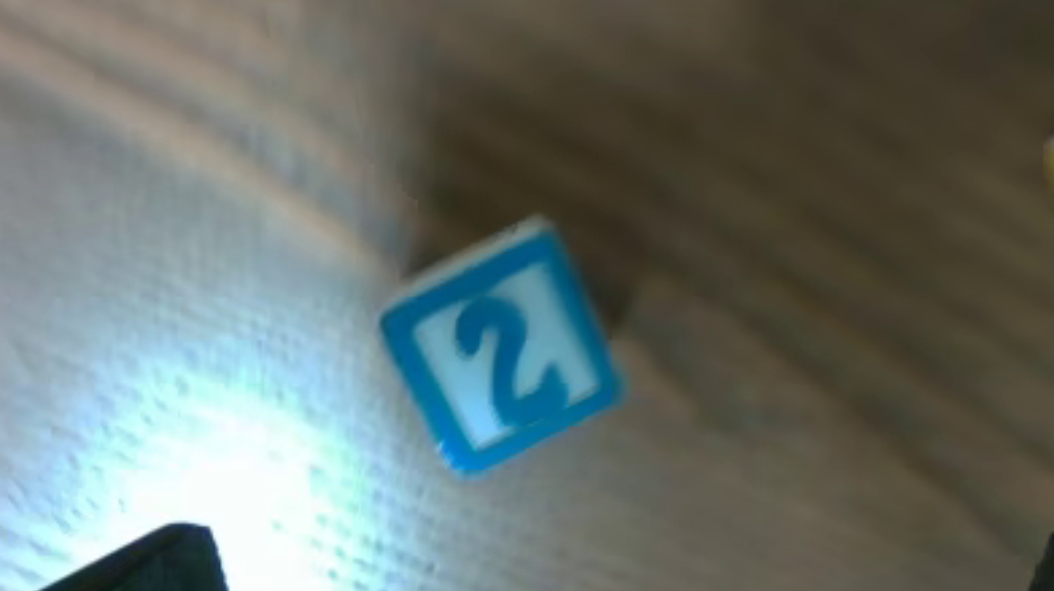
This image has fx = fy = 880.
1. I need the width of the block near (494, 341). Round it. Write numbers in words.
three centimetres
